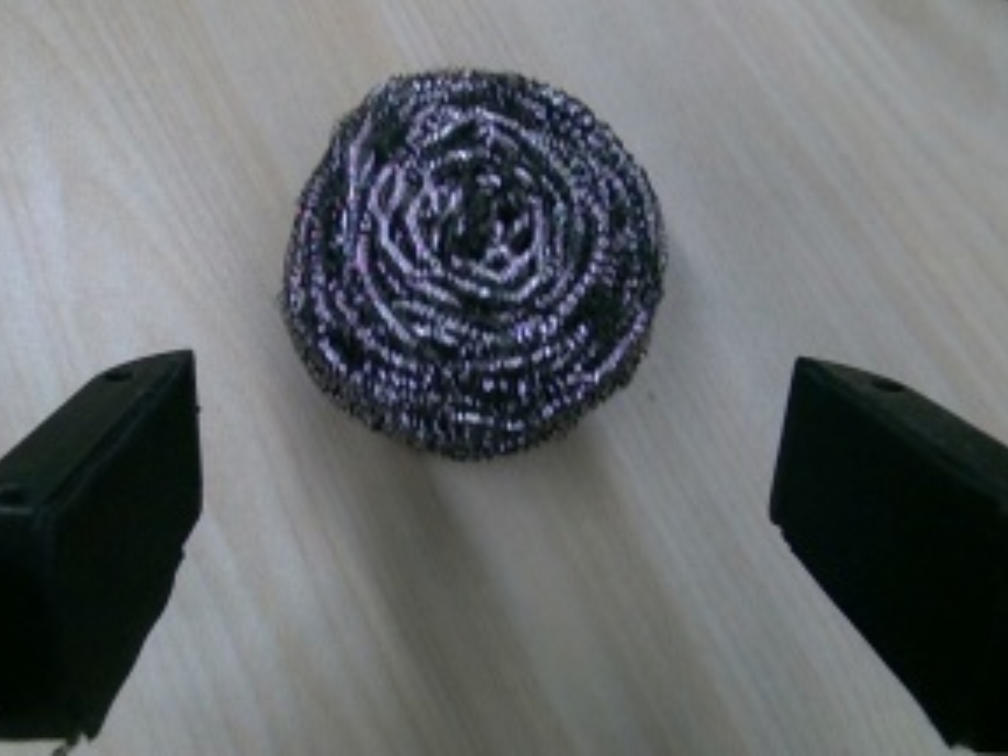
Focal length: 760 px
The breadth of the round steel scourer is about 5.4 cm.
The camera sees the round steel scourer at a depth of 10.7 cm.
